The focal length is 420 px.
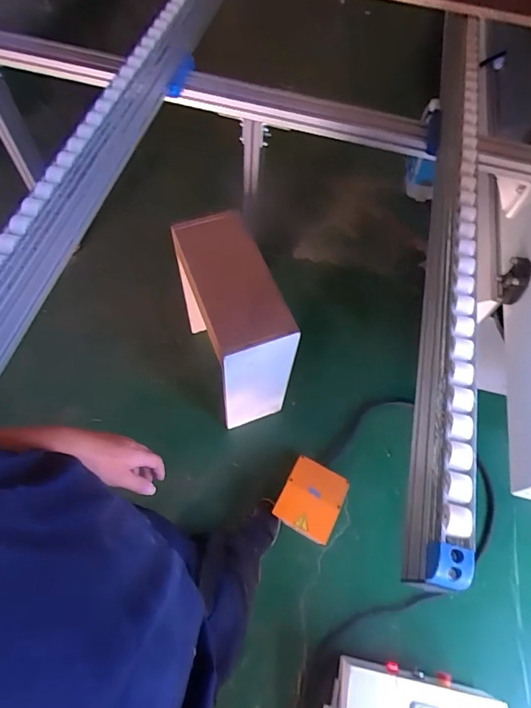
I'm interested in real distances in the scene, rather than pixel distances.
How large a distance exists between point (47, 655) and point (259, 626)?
123.3 centimetres

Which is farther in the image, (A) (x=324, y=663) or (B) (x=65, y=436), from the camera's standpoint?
(A) (x=324, y=663)

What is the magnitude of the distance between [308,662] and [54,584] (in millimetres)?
1237

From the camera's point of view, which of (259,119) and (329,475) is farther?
(329,475)

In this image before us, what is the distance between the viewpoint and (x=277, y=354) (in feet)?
3.543

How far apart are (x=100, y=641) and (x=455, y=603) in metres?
1.275

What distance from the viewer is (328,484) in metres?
1.300

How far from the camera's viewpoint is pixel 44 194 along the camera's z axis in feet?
2.241

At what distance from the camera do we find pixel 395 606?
122.3 centimetres

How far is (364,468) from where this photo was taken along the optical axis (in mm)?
1430

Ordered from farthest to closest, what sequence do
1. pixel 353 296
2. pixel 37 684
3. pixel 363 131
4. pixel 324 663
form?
pixel 353 296
pixel 324 663
pixel 363 131
pixel 37 684

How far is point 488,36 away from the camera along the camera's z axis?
134.9 cm

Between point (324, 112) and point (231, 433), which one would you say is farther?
point (231, 433)

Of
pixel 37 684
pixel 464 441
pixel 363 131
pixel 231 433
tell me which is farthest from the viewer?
pixel 231 433

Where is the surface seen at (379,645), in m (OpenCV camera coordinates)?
(0.324, 0.830, 1.198)

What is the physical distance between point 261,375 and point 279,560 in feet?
1.996

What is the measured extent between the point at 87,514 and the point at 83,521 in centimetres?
1.2

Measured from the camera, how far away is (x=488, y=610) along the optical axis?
3.968 feet

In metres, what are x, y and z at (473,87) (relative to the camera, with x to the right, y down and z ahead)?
(0.447, -0.575, 0.907)

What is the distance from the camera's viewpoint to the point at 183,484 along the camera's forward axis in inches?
53.05

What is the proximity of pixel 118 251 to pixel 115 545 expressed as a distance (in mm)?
1635

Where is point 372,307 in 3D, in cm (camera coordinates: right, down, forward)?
(42.6, -18.5, 168.2)

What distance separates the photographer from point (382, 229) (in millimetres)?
1880
